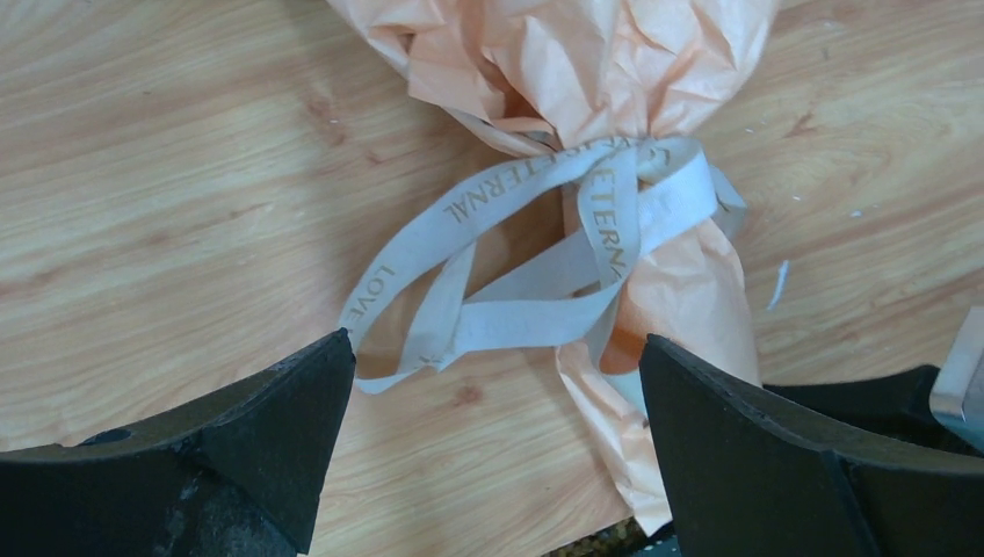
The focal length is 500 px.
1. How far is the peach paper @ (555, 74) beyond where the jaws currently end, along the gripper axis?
Around 4.6 in forward.
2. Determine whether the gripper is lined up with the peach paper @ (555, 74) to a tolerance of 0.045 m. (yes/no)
Yes
